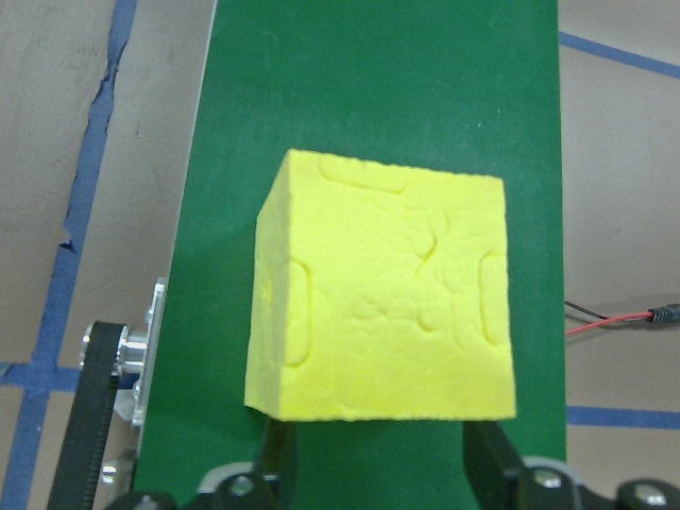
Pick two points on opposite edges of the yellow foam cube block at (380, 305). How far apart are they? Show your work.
Actual size ≈ 6.1 cm
Opposite edges: (380, 164), (380, 419)
Size in pixels = 419 − 164 = 255 px
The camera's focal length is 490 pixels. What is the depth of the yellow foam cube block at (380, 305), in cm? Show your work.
Depth = focal length × actual size / size in pixels = 490 × 6.1 / 255 = 11.7 cm
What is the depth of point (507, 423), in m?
0.18
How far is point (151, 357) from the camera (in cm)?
15.4
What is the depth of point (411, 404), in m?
0.11
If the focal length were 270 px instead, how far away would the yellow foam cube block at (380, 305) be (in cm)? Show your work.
Depth = focal length × actual size / size in pixels = 270 × 6.1 / 255 = 6.5 cm
